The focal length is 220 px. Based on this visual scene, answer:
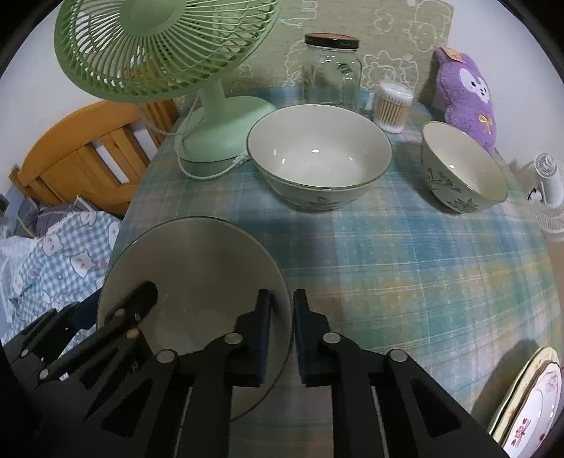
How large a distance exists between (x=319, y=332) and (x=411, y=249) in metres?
0.154

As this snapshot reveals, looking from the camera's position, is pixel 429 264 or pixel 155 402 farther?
pixel 429 264

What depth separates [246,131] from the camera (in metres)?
0.260

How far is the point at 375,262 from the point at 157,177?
11.37 inches

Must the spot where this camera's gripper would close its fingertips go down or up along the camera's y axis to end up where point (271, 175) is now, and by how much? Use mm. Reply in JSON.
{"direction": "up", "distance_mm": 82}

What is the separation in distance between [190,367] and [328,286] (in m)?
0.133

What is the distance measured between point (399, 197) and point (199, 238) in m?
0.209

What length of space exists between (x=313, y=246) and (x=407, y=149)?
21.8cm

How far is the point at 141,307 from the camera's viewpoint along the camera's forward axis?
11.6 cm

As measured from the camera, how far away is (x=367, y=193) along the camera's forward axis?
219 mm

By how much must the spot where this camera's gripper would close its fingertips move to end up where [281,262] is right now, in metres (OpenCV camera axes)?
(0.000, -0.018, 0.060)

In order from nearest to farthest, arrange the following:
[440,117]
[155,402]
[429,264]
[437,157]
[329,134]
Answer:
[155,402] → [437,157] → [429,264] → [329,134] → [440,117]

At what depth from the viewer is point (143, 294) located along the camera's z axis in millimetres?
126

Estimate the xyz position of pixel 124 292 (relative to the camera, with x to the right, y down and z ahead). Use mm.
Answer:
(-107, 36, 118)

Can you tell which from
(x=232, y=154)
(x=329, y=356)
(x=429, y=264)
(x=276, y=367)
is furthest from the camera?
(x=232, y=154)

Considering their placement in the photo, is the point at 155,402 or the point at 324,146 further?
the point at 324,146

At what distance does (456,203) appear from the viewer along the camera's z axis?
0.164 meters

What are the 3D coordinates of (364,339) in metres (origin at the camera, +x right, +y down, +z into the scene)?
(0.067, 0.078, 0.151)

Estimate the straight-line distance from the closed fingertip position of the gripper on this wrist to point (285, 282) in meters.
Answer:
0.027

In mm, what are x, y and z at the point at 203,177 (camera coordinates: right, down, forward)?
(-92, -76, 241)

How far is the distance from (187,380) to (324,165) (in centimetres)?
21.3

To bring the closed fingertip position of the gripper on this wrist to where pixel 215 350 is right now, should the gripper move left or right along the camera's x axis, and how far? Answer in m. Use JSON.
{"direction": "left", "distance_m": 0.025}

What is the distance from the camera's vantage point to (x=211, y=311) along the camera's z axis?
0.154 metres

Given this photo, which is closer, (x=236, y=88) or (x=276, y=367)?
(x=276, y=367)

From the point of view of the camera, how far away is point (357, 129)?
18.4 centimetres

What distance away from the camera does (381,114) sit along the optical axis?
0.861 ft

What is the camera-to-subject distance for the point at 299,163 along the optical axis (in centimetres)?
20.9
